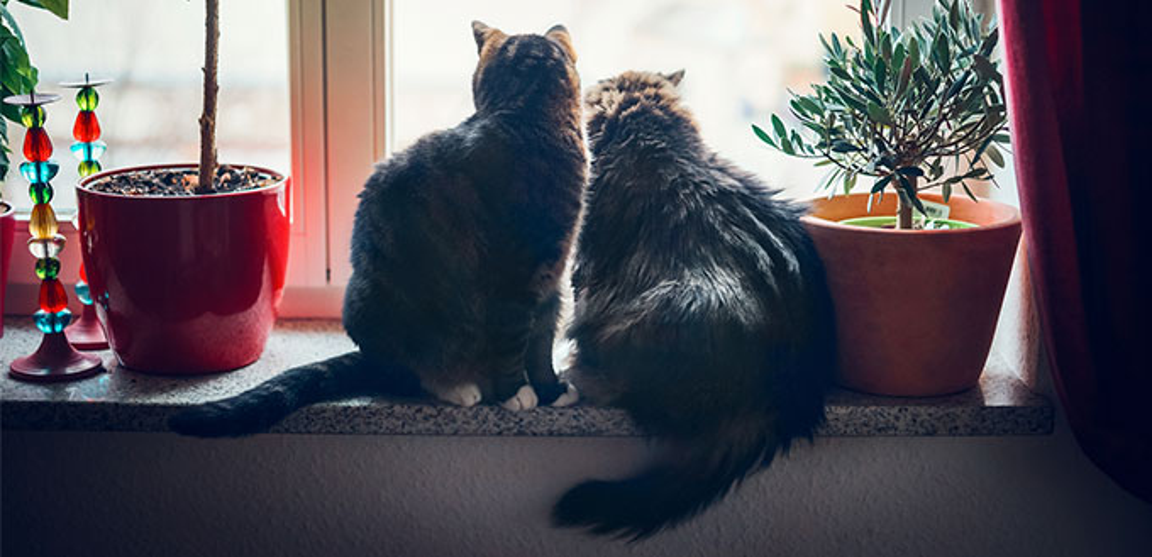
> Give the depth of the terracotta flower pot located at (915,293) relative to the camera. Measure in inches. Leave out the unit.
65.1
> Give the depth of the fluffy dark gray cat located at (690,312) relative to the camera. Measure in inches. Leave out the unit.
62.3
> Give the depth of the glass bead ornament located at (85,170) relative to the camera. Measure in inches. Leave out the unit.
69.7
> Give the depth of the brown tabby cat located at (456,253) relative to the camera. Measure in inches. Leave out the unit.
64.0
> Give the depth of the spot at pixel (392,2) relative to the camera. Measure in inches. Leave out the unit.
72.5
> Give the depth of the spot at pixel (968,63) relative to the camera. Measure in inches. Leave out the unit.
63.9
